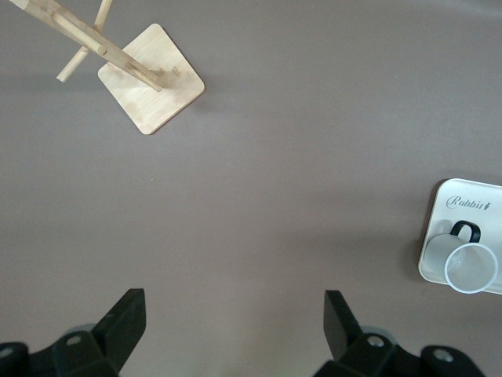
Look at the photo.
required jaw opening for the cup near (x=464, y=265) = 3.9 inches
the black handle near (x=474, y=229) to the cup near (x=464, y=265) straight line = 3.7 inches
